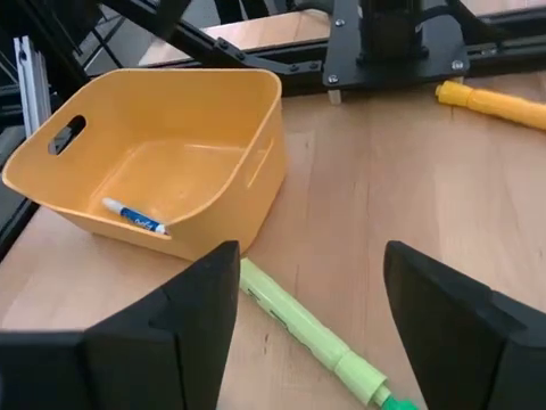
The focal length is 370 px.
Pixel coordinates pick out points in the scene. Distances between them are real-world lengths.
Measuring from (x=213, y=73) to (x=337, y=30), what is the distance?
0.171m

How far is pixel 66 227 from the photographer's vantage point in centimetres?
34.9

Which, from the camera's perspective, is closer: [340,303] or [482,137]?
[340,303]

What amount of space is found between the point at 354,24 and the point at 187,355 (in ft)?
1.351

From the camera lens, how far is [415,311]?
3.39 inches

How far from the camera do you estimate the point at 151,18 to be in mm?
340

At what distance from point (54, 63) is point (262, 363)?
1.273 ft

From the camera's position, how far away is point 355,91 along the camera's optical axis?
0.366 meters

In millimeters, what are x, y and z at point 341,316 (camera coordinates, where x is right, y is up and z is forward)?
(43, -69, 229)

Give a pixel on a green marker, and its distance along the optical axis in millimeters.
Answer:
[309, 336], 211 millimeters

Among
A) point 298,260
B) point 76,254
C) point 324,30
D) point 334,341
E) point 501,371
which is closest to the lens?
point 501,371

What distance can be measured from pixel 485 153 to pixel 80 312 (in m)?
0.332

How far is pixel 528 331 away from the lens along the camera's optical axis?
0.060m

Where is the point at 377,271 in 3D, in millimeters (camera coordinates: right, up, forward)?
(68, -43, 242)

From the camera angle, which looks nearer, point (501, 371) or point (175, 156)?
point (501, 371)

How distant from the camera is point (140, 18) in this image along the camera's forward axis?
0.344m

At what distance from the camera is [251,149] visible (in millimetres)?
229

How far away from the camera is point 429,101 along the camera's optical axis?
0.332 metres
